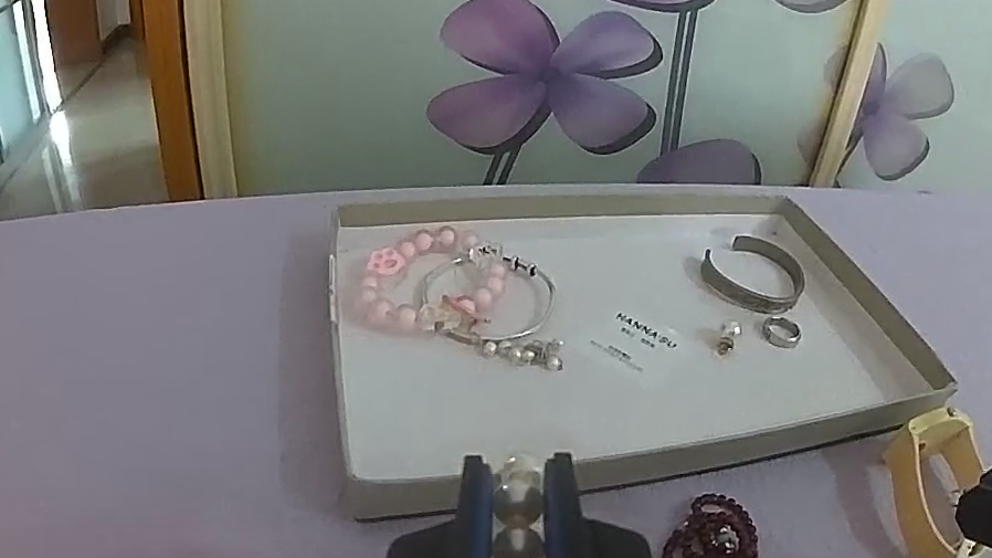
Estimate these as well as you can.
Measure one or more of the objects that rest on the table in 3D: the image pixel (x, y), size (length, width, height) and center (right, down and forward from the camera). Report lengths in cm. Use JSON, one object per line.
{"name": "white tray", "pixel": [663, 377], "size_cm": [30.8, 20.3, 2.7], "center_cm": [7.7, 1.6, 33.9]}

